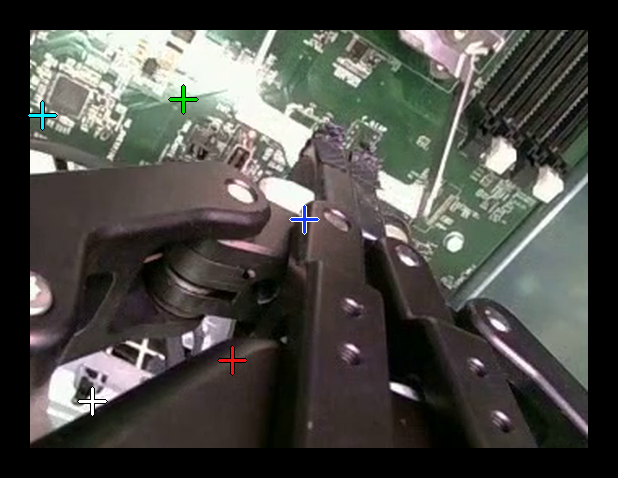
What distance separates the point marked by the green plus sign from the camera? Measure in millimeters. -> 214
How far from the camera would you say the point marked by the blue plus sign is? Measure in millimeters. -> 120
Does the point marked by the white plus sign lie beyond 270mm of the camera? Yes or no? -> No.
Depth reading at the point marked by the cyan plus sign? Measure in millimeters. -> 216
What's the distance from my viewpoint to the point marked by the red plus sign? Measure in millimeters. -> 83
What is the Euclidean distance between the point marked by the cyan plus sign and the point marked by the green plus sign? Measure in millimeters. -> 50
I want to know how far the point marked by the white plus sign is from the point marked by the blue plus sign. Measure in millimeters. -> 94
